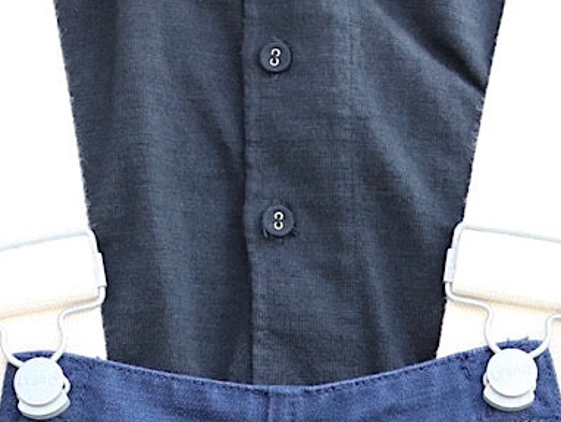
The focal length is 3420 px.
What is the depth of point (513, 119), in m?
1.250
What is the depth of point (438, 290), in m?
1.261
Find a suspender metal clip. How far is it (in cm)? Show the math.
Pixel: (523, 297)
Opposite edges: (501, 408), (535, 235)
Span in the image = √((535 - 501)² + (408 - 235)²) = 176 px
Physical span ≈ 6.3 cm
Distance from the camera = focal length × physical span / span in the image = 3420 × 6.3 / 176 = 122.4 cm
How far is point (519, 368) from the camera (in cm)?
122.8
